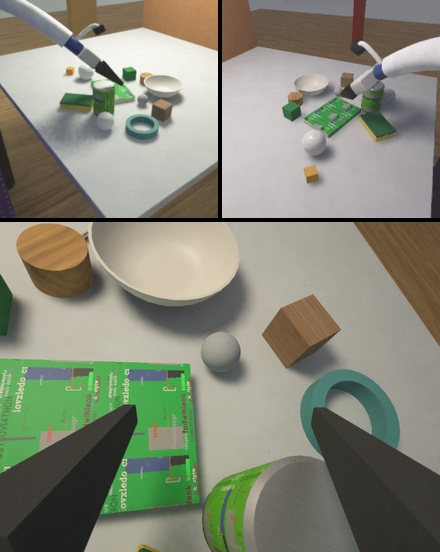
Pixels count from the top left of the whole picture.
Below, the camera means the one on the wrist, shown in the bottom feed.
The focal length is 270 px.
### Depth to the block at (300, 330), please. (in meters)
0.273 m.

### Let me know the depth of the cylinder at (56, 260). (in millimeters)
247 mm.

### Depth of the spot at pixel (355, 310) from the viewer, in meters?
0.382 m.

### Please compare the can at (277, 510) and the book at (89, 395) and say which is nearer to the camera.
The can.

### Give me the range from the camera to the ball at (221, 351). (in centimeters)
25.4 cm.

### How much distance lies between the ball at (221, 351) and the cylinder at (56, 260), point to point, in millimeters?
169 mm.

